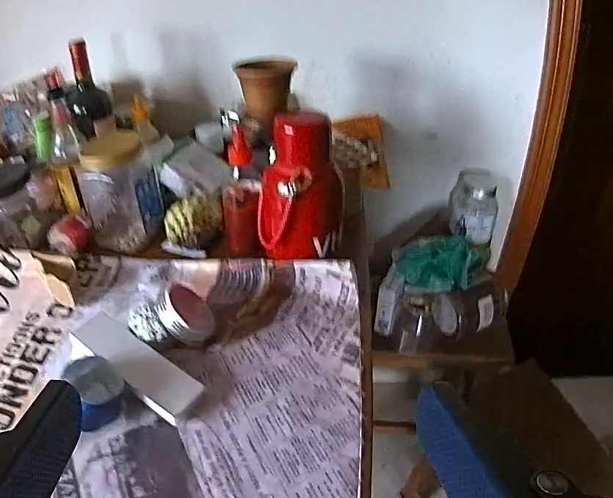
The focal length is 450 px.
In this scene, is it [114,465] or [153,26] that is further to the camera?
[153,26]

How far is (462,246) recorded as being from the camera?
782mm

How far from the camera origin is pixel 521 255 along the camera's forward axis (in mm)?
955

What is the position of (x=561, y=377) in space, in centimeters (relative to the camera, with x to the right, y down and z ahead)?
(87.3, 41.2, 130.4)

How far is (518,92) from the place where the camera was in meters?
0.75

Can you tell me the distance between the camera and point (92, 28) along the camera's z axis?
2.310 feet

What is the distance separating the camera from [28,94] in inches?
30.04

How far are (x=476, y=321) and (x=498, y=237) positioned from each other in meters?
0.25

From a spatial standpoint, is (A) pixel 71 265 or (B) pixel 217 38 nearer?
(A) pixel 71 265

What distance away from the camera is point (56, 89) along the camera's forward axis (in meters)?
0.56

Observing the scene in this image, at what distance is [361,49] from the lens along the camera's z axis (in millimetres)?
731

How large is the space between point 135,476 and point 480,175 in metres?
0.78

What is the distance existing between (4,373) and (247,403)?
29.8cm

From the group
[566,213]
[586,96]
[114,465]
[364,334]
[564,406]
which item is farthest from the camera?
[566,213]

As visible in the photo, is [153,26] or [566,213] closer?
[153,26]

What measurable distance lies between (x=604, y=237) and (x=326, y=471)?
5.249ft

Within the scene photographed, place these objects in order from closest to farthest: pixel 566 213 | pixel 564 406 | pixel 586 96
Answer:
pixel 564 406 < pixel 586 96 < pixel 566 213

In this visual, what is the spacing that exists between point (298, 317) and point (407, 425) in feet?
2.33

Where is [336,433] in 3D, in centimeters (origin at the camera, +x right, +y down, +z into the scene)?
(3.1, 17.1, 39.8)

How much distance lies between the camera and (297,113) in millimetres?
498

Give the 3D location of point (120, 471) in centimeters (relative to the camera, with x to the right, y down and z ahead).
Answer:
(-16.6, 20.6, 35.3)

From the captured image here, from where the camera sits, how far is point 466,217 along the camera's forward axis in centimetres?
83.1

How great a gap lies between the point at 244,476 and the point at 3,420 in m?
0.28
